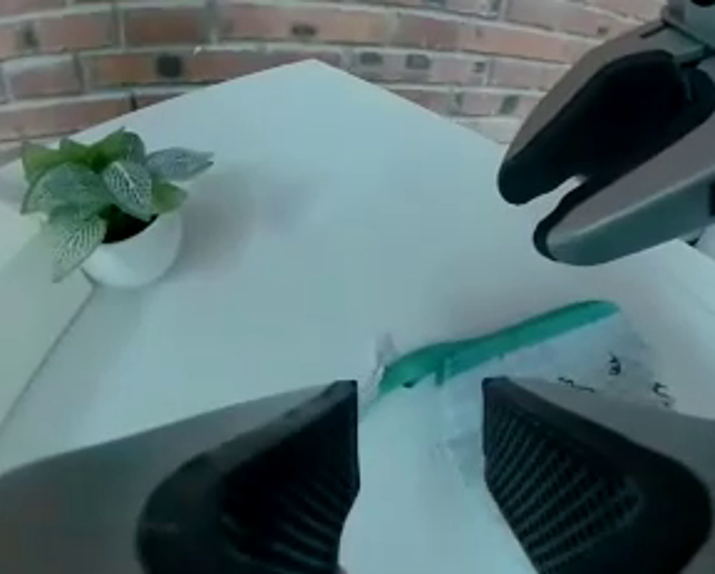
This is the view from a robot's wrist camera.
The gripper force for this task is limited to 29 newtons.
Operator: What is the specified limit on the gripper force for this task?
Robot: The gripper force is limited to 29 newtons.
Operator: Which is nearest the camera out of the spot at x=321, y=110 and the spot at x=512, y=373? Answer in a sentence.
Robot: That would be the spot at x=512, y=373.
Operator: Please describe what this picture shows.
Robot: The picture shows gripper fingers in the foreground, another gripper at the upper right, and a white surface with a leafy potted plant and a clear item edged in teal, with a brick wall behind.
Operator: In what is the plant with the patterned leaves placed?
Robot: In a white pot
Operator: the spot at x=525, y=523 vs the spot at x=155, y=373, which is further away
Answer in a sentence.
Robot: My answer is the spot at x=155, y=373.
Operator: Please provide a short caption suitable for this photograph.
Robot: A robotic gripper is positioned above a white table holding a potted plant and a clear item with a teal strip.
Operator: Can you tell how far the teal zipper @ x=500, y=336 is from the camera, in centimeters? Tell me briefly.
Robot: About 20.3 centimetres.
